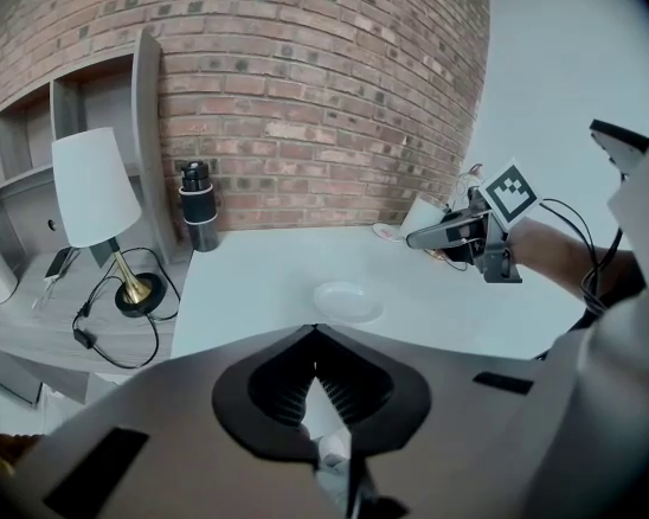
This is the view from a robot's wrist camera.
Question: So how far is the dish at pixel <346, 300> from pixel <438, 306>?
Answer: 0.291 m

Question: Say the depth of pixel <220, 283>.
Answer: 0.404 m

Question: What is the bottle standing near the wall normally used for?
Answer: It is normally used for holding and carrying a drink.

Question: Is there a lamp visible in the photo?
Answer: Yes, a lamp is visible on the left side of the photo.

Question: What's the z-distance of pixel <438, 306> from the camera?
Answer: 0.487 m

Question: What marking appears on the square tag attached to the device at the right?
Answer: The tag bears a black-and-white pattern of square blocks, resembling a fiducial marker.

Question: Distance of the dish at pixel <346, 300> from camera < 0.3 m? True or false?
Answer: false

